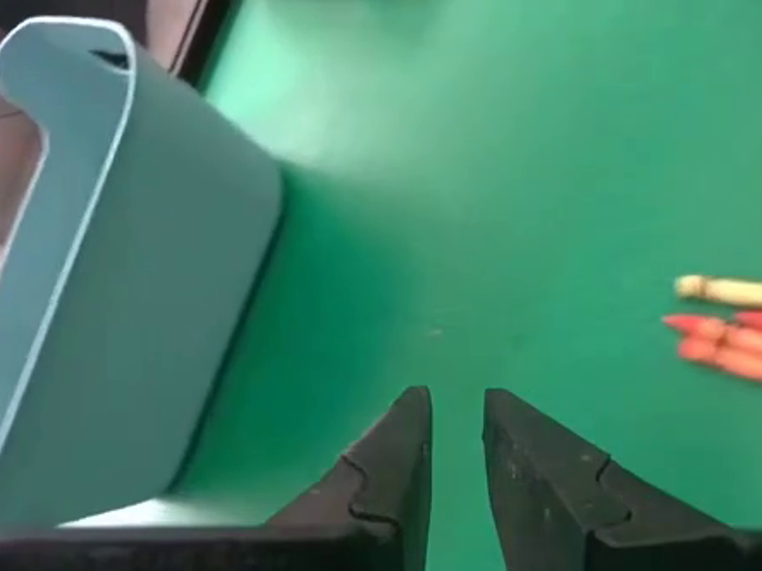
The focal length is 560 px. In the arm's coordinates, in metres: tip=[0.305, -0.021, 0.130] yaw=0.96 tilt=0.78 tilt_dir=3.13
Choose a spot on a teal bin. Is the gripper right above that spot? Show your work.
Teal bin: pixel (26, 432)
Spot straight below the gripper: (600, 441)
Gap right in the image ≈ -0.232 m
Gap up in the image ≈ 0.005 m
Image right, in the arm's axes = (cos(yaw), sin(yaw)) = (cos(0.96), sin(0.96)) = (0.574, 0.819)
Image up, in the arm's axes = (-sin(yaw), cos(yaw)) = (-0.819, 0.574)
Move = gap right * image right + gap up * image up = -0.232 * (0.574, 0.819) + 0.005 * (-0.819, 0.574) = (-0.137, -0.187) m
Target = tip + move = (0.305, -0.021) + (-0.137, -0.187) = (0.168, -0.208) m
Length of the move = sqrt((-0.137)^2 + (-0.187)^2) = 0.232 m
Lined up (within 0.02 m)? 0.232 >= 0.02, so no
